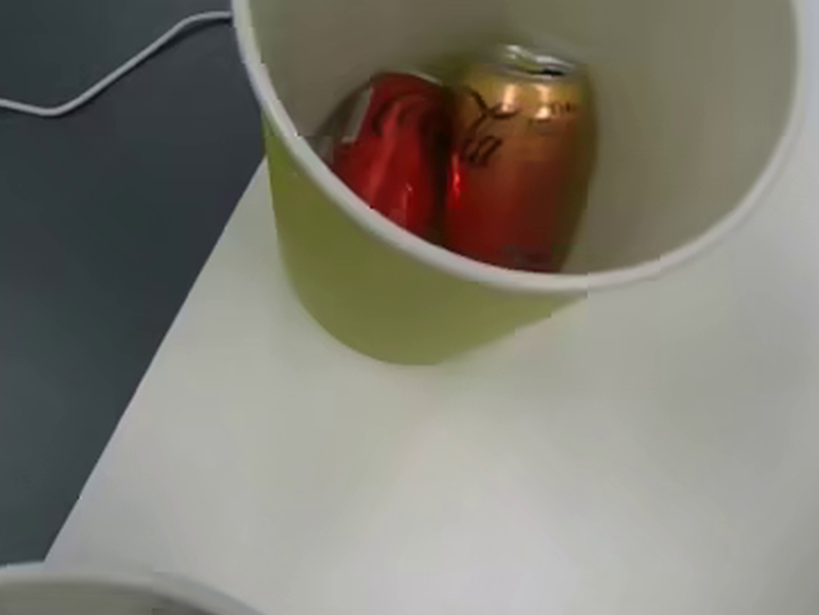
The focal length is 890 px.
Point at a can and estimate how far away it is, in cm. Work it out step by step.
Position in the image: (520, 141)
Endpoints: (451, 150), (591, 163)
Size in pixels = √((591 − 451)² + (163 − 150)²) = 141 px
Actual size ≈ 7.1 cm
Depth = focal length × actual size ÷ size in pixels = 890 × 7.1 ÷ 141 = 44.8 cm
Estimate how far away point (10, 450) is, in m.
1.224
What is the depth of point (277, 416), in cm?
50.4
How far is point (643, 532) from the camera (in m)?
0.533
